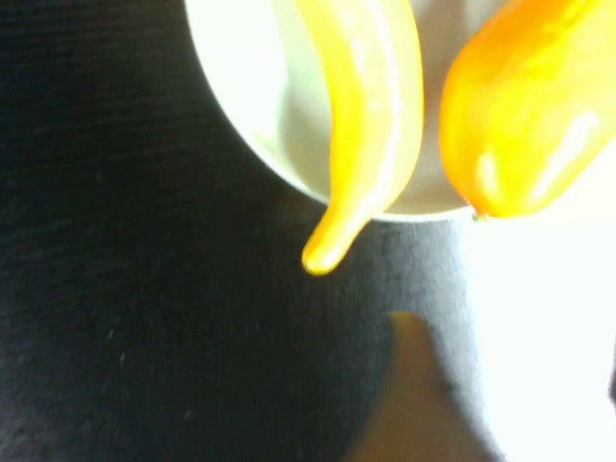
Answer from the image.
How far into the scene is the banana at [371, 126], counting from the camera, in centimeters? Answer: 20.7 centimetres
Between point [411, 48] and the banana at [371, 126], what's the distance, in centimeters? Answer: 3.0 centimetres
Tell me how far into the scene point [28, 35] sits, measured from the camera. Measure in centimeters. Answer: 22.4 centimetres
